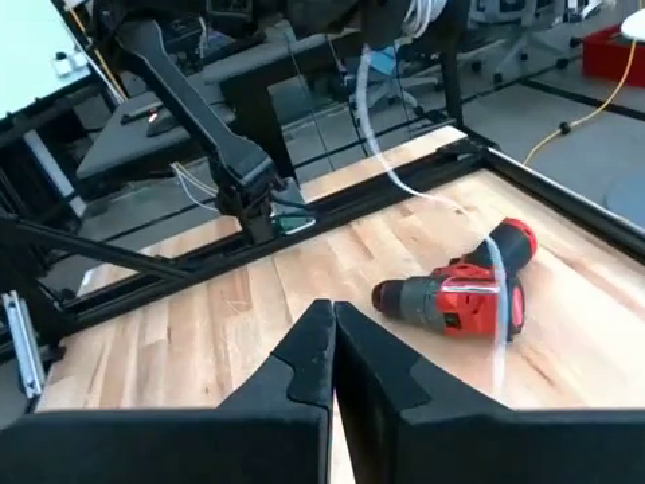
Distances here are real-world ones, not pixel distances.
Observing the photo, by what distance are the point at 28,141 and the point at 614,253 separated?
316.0cm

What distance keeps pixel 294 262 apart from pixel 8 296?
1.381 feet

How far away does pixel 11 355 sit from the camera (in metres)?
0.650

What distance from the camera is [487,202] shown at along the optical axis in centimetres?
62.9

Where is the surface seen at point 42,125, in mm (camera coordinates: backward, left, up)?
(-2766, 1884, 782)

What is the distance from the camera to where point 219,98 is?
89.0cm

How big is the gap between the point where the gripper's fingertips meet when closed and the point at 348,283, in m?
0.468

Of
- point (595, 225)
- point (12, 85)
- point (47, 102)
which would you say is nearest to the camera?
point (595, 225)

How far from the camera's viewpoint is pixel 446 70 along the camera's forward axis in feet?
7.948

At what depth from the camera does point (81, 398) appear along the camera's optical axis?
21.17 inches

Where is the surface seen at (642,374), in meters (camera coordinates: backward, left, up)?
(-0.377, -0.267, -0.111)

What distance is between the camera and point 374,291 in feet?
1.646

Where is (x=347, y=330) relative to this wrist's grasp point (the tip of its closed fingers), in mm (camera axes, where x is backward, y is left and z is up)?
(22, -2, 1)

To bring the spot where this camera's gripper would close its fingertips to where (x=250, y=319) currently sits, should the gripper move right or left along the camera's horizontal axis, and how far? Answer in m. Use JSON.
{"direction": "left", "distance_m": 0.099}

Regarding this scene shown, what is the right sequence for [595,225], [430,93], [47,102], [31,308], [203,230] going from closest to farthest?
[595,225] → [31,308] → [203,230] → [47,102] → [430,93]

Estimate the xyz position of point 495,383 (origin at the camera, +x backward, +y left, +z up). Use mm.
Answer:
(-406, -157, -130)

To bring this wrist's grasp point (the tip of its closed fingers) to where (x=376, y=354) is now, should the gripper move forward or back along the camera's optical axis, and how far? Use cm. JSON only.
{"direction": "back", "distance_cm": 3.4}

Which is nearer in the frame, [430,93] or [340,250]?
[340,250]

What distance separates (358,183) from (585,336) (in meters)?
0.416

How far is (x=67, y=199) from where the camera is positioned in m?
2.790

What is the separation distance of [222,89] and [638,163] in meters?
1.866

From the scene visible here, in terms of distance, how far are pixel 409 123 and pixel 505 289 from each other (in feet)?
8.570

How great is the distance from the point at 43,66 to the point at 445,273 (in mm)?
2981

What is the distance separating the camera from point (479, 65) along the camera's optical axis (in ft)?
11.102

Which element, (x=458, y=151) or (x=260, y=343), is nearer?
(x=260, y=343)

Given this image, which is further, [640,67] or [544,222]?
[640,67]

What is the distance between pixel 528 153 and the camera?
7.294ft
